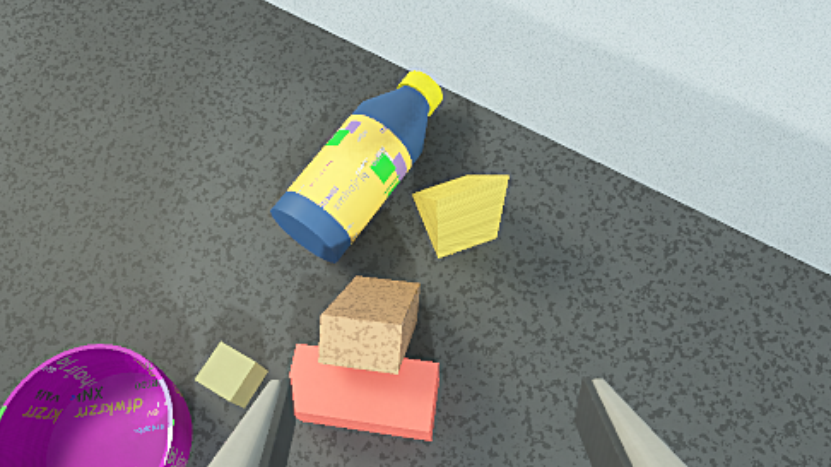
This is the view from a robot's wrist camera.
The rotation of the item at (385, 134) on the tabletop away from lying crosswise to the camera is 56°.
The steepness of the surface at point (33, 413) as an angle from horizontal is 81°.
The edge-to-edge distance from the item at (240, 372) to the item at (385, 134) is 78 millimetres.
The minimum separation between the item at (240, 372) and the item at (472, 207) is 130 millimetres.
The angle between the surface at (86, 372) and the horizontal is 79°.
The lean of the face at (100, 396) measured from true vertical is 90°.
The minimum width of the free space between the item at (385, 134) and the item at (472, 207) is 13 millimetres.
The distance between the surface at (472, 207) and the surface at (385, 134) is 77 millimetres.
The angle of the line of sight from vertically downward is 26°.
